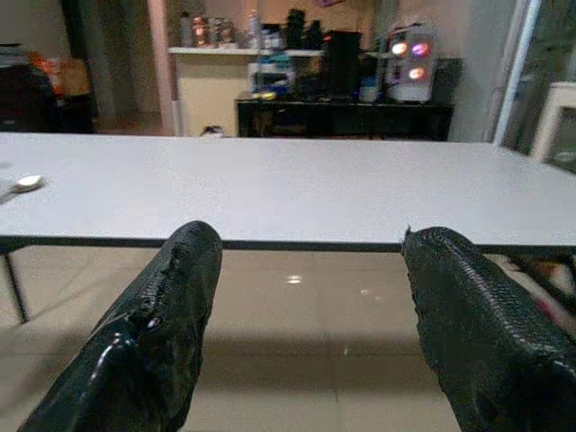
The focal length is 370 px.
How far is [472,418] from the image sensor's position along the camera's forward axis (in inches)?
2.64

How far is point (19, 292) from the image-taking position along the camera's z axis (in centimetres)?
118.8

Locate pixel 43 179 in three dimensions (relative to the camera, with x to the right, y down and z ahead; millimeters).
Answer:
(-434, -58, 644)

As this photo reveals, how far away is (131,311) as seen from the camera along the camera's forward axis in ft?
0.202

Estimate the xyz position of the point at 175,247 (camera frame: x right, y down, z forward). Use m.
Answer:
(-0.025, 0.008, 0.082)

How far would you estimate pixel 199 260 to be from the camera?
0.080 m

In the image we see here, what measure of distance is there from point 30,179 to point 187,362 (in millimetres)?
699

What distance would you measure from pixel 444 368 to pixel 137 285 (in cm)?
6.5

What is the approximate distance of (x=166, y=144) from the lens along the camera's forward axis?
0.914 m

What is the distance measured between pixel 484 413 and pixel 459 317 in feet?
0.054

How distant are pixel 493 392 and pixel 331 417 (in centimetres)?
98.7

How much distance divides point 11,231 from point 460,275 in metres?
0.555

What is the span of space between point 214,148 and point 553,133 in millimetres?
1126

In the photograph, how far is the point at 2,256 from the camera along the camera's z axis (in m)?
1.151

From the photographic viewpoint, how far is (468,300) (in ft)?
0.228

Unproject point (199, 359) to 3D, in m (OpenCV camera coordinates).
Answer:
(-0.020, 0.033, 0.080)

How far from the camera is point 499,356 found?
6.0 cm

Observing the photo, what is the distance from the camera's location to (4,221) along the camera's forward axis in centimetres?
49.4
